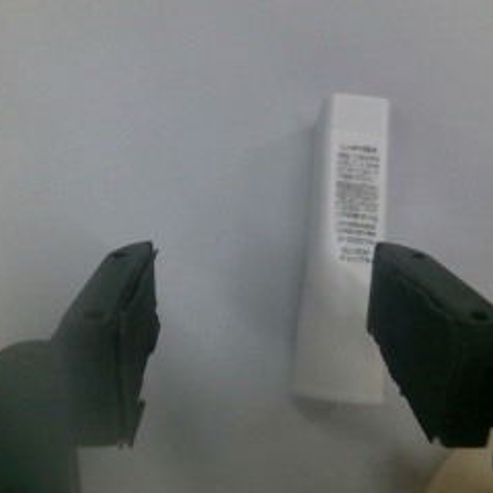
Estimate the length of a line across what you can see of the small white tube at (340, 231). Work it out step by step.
Actual size: about 8.7 cm
Edge pixels: (337, 401), (344, 95)
Apparent size = sqrt((344 - 337)^2 + (401 - 95)^2) = 306 px
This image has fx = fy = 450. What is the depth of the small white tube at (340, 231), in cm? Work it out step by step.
Depth = focal length * actual size / apparent size = 450 * 8.7 / 306 = 12.8 cm
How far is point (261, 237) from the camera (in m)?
0.145
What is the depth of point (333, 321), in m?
0.119
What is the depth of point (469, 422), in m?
0.070
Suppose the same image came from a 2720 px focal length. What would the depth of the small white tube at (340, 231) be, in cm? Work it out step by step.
Depth = focal length * actual size / apparent size = 2720 * 8.7 / 306 = 77.3 cm
